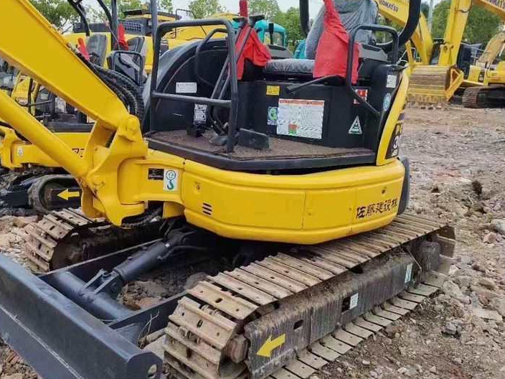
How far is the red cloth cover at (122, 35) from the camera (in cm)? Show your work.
Edge pixels: (119, 23), (126, 50)
Actual size ≈ 27.7 cm
Size in pixels = sqrt((126 - 119)^2 + (50 - 23)^2) = 28 px
Focal length ≈ 550 px
Depth = focal length * actual size / size in pixels = 550 * 27.7 / 28 = 544.1 cm
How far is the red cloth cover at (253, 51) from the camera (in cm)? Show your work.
Edge pixels: (242, 28), (242, 78)
Actual size ≈ 33.8 cm
Size in pixels = 78 - 28 = 50 px
Depth = focal length * actual size / size in pixels = 550 * 33.8 / 50 = 371.8 cm
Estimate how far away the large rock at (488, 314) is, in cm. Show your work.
Edge pixels: (471, 311), (502, 317)
Actual size ≈ 23.3 cm
Size in pixels = sqrt((502 - 471)^2 + (317 - 311)^2) = 32 px
Depth = focal length * actual size / size in pixels = 550 * 23.3 / 32 = 400.5 cm
